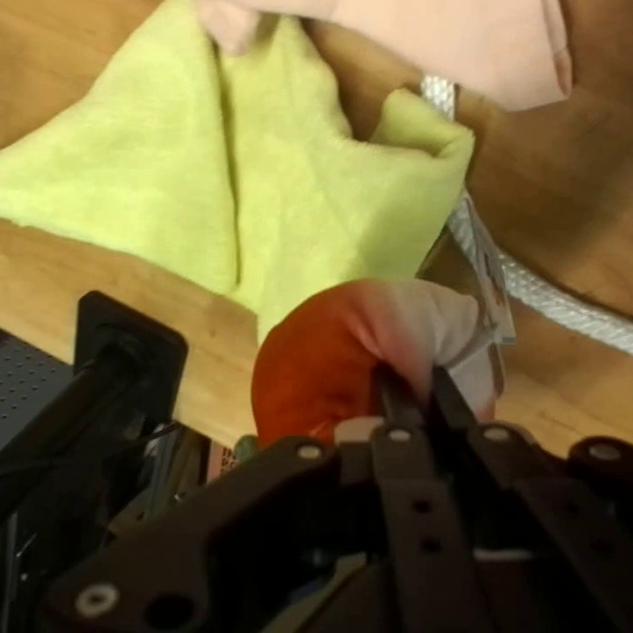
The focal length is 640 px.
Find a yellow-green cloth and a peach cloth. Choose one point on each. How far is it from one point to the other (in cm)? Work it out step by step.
Yellow-green cloth: pixel (200, 170), depth ≈ 30.4 cm
Peach cloth: pixel (485, 42), depth ≈ 22.8 cm
Offset across the image ≈ 11.5 cm
Depth offset = 30.4 − 22.8 = 7.6 cm
Distance = √(offset across the image² + depth offset²) = √(11.5² + 7.6²) = 13.8 cm
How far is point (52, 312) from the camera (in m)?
0.439
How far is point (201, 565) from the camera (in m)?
0.091
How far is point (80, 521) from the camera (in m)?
1.579
